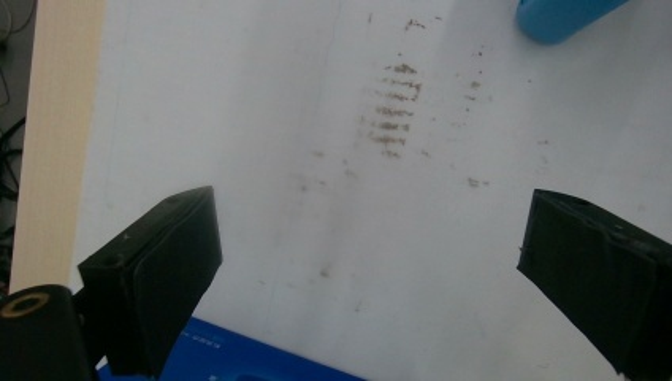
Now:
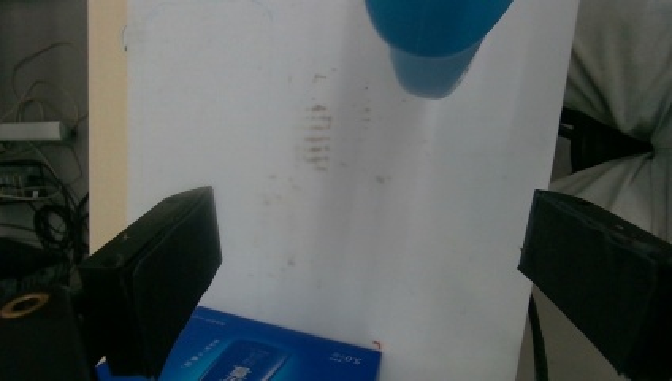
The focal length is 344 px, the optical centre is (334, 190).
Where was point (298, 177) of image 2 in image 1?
[357, 159]
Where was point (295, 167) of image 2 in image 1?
[355, 146]
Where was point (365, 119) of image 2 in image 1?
[469, 97]
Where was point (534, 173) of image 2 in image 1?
out of view
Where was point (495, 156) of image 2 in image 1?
[635, 177]
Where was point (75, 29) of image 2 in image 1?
out of view
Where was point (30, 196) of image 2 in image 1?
out of view
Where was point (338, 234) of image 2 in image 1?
[399, 245]
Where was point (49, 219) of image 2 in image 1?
out of view
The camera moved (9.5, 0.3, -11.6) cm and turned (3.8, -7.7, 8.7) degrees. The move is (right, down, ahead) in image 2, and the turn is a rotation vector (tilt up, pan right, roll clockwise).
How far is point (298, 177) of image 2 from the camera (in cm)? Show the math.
Same point in image 1: (357, 159)
Lens distortion: small
Without the rotation = (357, 159) rotated by (-3.8, 7.7, -8.7) degrees = (400, 175)
Shift in x = 400 - 298 = 102 px
Pixels from centre = 400 - 334 = 66 px
Depth = (focal length * move right - pixels from centre * move ahead) / shift = (344 * 9.5 - 66 * (-11.6)) / 102 = (3268 - (-765.6)) / 102 = 4033.6 / 102 = 39.5 cm
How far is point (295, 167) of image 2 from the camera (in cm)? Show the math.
Same point in image 1: (355, 146)
Lens distortion: small
Without the rotation = (355, 146) rotated by (-3.8, 7.7, -8.7) degrees = (396, 162)
Shift in x = 396 - 295 = 101 px
Pixels from centre = 396 - 334 = 62 px
Depth = (focal length * move right - pixels from centre * move ahead) / shift = (344 * 9.5 - 62 * (-11.6)) / 101 = (3268 - (-719.2)) / 101 = 3987.2 / 101 = 39.5 cm
